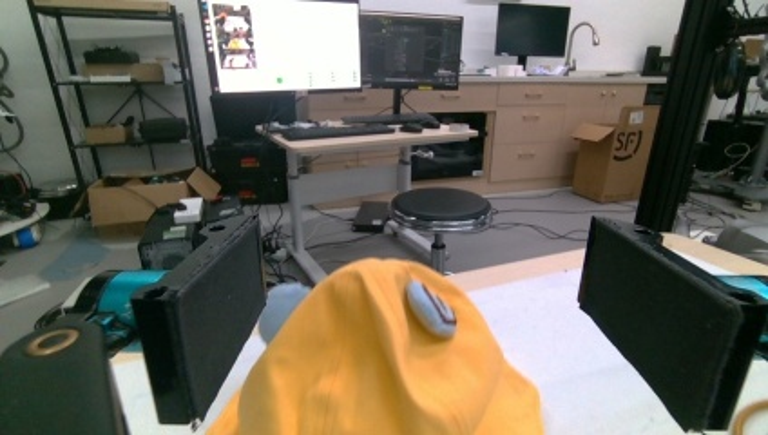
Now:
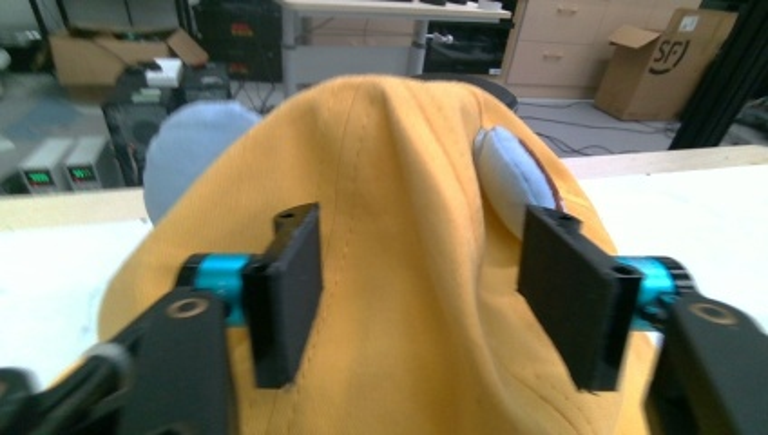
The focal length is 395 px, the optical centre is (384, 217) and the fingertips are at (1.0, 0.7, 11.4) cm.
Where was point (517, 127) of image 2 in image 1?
[428, 276]
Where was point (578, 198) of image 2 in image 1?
[467, 306]
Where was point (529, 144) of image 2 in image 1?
[430, 286]
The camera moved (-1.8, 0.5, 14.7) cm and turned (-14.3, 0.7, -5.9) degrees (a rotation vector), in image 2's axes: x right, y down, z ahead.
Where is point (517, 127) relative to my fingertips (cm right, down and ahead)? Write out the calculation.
In image 1: (428, 276)
Lens distortion: small
Corrected for the turn = (428, 276) rotated by (14.3, -0.7, 5.9) degrees = (422, 181)
Disparity in x = 422 - 517 = -95 px
Pixels from centre = 422 - 384 = 38 px
Depth = (focal length * move right - pixels from centre * move ahead) / disparity = (395 * (-1.8) - 38 * 14.7) / (-95) = (-711 - 558.6) / (-95) = -1269.6 / (-95) = 13.4 cm
Right of the camera = (x - centre x) * depth / focal length = (517 - 384) * 13.4 / 395 = 4.5 cm
Down from the camera = (y - centre y) * depth / focal length = (127 - 217) * 13.4 / 395 = -3.1 cm
From the fingertips = (right, down, depth) - fingertips = (4.5, -3.1, 13.4) - (1.0, 0.7, 11.4) = (3.5, -3.8, 2.0) cm
Between the fingers? no
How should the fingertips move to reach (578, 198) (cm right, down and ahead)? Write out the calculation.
In image 1: (467, 306)
Lens distortion: small
Corrected for the turn = (467, 306) rotated by (14.3, -0.7, 5.9) degrees = (456, 214)
Disparity in x = 456 - 578 = -122 px
Pixels from centre = 456 - 384 = 72 px
Depth = (focal length * move right - pixels from centre * move ahead) / disparity = (395 * (-1.8) - 72 * 14.7) / (-122) = (-711 - 1058.4) / (-122) = -1769.4 / (-122) = 14.5 cm
Right of the camera = (x - centre x) * depth / focal length = (578 - 384) * 14.5 / 395 = 7.1 cm
Down from the camera = (y - centre y) * depth / focal length = (198 - 217) * 14.5 / 395 = -0.7 cm
From the fingertips = (right, down, depth) - fingertips = (7.1, -0.7, 14.5) - (1.0, 0.7, 11.4) = (6.1, -1.4, 3.1) cm
Between the fingers? no
